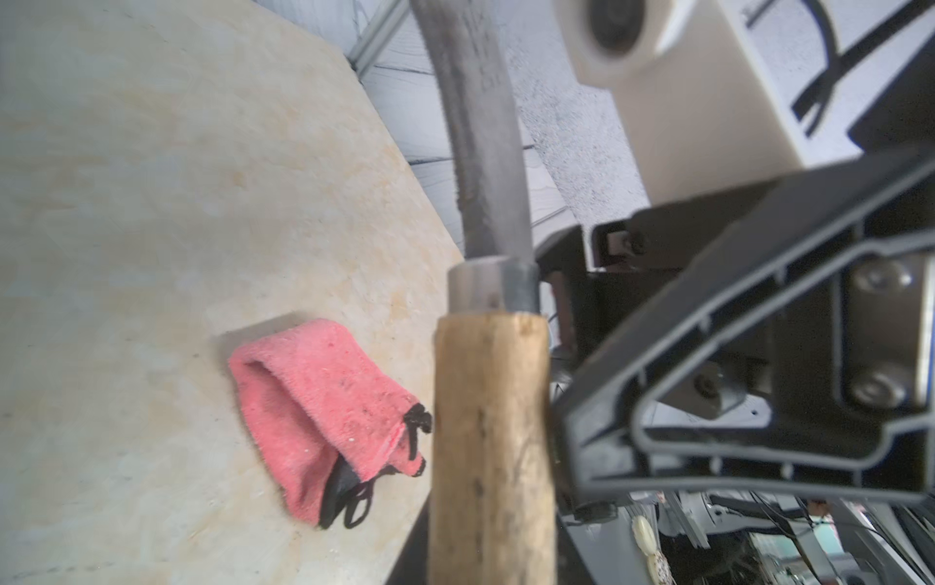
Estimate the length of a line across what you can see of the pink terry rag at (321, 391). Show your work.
Real span ≈ 12.2 cm
Edge pixels: (292, 329), (365, 481)
Apparent span = √((365 - 292)² + (481 - 329)²) = 169 px
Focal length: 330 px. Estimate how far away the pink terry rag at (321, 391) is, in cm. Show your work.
Distance = focal length · real span / apparent span = 330 · 12.2 / 169 = 23.8 cm
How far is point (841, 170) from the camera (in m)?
0.062
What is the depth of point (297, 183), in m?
0.378
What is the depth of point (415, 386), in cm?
39.6
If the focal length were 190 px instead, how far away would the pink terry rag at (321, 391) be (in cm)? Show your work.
Distance = focal length · real span / apparent span = 190 · 12.2 / 169 = 13.7 cm
